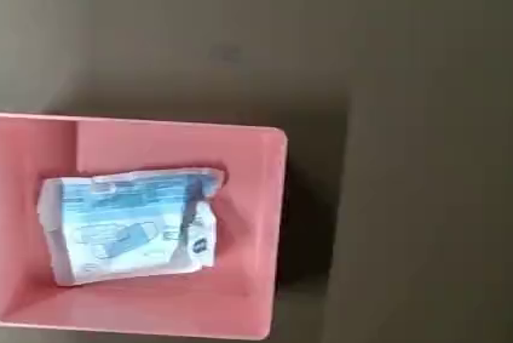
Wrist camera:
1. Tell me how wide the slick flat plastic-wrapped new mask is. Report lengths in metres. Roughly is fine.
approx. 0.12m
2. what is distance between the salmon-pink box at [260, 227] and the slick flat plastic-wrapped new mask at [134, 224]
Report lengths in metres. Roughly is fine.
approx. 0.14m
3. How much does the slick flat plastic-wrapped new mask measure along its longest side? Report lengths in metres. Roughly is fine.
approx. 0.19m
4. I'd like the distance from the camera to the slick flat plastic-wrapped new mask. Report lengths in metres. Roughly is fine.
approx. 0.51m
